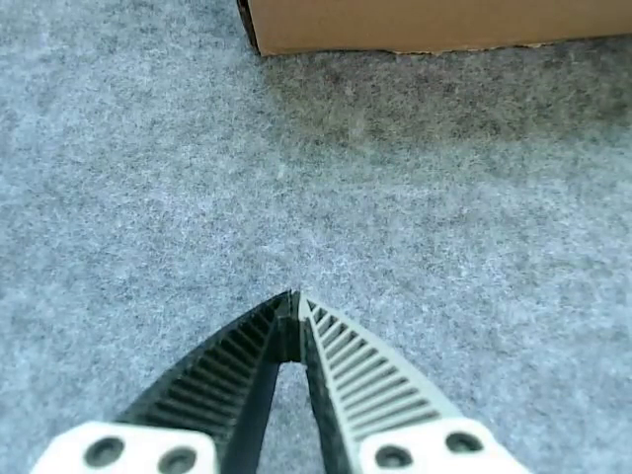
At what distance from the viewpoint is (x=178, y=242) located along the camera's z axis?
145mm

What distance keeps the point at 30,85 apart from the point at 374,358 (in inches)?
5.96

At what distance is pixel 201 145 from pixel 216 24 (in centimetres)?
4.6

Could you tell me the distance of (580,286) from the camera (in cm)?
13.9

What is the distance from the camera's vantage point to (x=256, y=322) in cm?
11.5

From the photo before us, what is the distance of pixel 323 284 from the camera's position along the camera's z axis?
0.14 metres

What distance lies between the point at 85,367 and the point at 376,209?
10.4 centimetres

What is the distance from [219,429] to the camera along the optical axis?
0.08 meters

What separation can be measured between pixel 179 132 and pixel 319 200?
5.3cm

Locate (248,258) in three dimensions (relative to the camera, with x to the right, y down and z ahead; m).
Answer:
(-0.022, 0.007, 0.144)

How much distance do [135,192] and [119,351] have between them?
0.168ft

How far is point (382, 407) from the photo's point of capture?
0.276 feet

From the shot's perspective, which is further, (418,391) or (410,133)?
(410,133)

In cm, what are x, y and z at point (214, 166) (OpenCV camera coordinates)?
(-3.4, -2.4, 14.9)

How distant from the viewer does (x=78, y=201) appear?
14.8 centimetres

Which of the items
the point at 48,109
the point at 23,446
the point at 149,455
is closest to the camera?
the point at 149,455

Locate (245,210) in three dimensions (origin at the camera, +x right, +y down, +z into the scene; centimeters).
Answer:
(-2.3, -0.9, 14.6)

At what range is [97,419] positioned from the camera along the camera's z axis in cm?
13.5

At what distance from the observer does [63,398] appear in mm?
136

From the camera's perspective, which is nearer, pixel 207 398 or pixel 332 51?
pixel 207 398

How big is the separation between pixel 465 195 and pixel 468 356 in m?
0.05

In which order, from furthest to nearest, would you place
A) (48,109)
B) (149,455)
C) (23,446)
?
1. (48,109)
2. (23,446)
3. (149,455)

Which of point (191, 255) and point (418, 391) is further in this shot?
point (191, 255)
